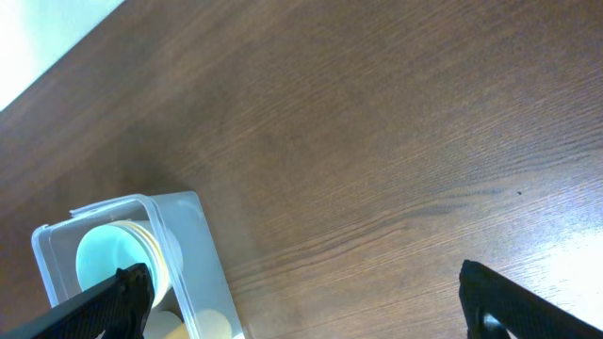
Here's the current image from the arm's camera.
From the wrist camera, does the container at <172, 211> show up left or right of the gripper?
left
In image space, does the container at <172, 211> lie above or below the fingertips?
above
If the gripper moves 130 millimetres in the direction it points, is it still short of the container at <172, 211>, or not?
yes
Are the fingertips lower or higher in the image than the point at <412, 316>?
higher
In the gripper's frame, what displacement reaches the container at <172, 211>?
left: 141 millimetres / down: 113 millimetres / forward: 216 millimetres
